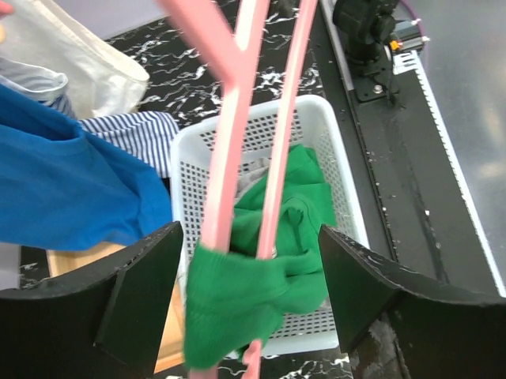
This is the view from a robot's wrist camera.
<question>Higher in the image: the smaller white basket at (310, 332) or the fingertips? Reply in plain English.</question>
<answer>In the image, the fingertips appear higher than the smaller white basket at (310, 332).</answer>
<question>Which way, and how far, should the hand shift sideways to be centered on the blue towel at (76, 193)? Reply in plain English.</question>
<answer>The horizontal offset in the image from the tool tip to the blue towel at (76, 193) is 26.5 cm left.</answer>
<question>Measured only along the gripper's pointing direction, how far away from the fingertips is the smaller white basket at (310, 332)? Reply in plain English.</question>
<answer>Along where the gripper points, the separation between its tips and the smaller white basket is 4.0 cm.</answer>
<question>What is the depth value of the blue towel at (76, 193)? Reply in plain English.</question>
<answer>The camera depth at the blue towel at (76, 193) is 45.6 cm.</answer>
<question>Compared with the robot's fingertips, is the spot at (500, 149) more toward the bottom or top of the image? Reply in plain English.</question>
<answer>The spot at (500, 149) is closer to the top edge than the robot's fingertips.</answer>
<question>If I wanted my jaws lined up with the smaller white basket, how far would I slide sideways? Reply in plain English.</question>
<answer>Measured sideways from the fingers, the position of the smaller white basket is 7.5 cm right.</answer>
